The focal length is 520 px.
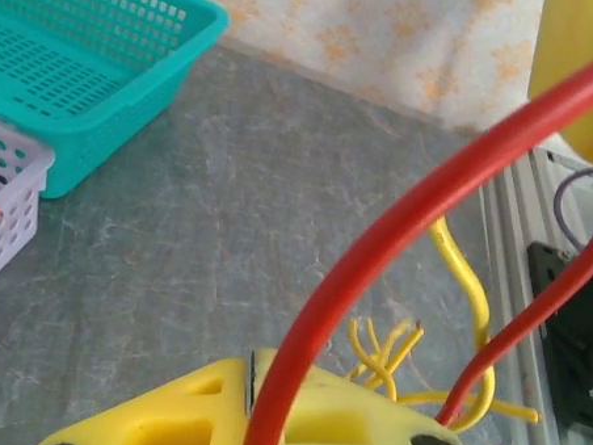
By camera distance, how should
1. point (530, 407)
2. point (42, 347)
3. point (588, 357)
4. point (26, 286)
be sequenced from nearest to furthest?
point (42, 347) → point (26, 286) → point (530, 407) → point (588, 357)

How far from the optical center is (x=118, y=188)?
1.391 feet

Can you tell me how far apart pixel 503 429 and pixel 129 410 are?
0.379 meters

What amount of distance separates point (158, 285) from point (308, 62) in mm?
441

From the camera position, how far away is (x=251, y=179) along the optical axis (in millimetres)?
487

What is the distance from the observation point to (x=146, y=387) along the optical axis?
1.051 feet

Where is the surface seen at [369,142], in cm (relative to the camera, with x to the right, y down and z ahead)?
(8.3, -9.2, 59.7)

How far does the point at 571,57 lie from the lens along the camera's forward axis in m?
0.073

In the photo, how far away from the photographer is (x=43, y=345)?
0.315 metres

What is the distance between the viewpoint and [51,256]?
0.358 metres

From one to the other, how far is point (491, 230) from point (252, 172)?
0.844ft

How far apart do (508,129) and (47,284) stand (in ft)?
1.157

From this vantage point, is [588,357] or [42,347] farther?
[588,357]

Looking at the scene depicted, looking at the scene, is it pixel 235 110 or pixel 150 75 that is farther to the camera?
pixel 235 110

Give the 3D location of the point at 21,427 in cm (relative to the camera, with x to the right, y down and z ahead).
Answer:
(-15.3, 11.4, 28.1)

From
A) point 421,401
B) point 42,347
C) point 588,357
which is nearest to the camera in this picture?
point 42,347

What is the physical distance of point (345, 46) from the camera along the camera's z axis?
2.226 feet

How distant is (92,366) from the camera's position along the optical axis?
31.7cm

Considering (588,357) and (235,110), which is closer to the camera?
(588,357)

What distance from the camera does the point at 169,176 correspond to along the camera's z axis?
45.4cm

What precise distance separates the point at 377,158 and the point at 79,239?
335 millimetres

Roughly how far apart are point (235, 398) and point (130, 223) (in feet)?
1.152

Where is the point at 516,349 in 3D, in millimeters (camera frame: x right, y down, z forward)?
(181, 105, 449)
